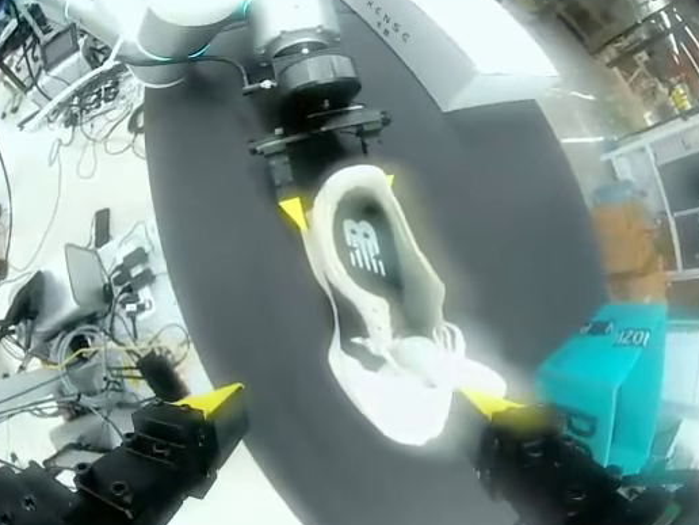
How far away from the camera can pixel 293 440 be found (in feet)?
0.893

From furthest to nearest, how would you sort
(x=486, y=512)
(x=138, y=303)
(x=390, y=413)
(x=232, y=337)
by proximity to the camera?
(x=138, y=303) → (x=486, y=512) → (x=232, y=337) → (x=390, y=413)

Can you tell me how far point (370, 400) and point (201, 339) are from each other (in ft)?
0.617

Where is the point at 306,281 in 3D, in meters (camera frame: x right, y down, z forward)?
(-0.045, 0.020, 0.300)

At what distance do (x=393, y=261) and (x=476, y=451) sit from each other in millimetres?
201

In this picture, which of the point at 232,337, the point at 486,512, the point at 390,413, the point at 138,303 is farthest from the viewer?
the point at 138,303

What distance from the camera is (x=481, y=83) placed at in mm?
313

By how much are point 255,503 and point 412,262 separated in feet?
4.271

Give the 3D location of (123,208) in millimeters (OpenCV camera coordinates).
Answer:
(-946, -250, 915)

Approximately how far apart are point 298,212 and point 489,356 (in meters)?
0.301

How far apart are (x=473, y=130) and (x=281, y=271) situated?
349mm

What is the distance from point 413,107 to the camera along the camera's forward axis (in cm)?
36.1

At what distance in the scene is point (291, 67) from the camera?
18.9 cm

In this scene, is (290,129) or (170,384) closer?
(290,129)

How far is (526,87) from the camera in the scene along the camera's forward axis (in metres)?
0.372

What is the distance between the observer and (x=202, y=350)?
267mm

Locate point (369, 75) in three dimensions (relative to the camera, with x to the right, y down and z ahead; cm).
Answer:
(2.8, -27.5, 35.4)

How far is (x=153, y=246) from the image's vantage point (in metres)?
0.842

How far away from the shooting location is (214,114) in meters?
0.301

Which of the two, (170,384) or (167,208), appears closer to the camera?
(167,208)

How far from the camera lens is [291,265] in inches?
11.75

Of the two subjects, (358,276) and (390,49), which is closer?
(358,276)

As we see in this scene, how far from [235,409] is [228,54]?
1.481 feet
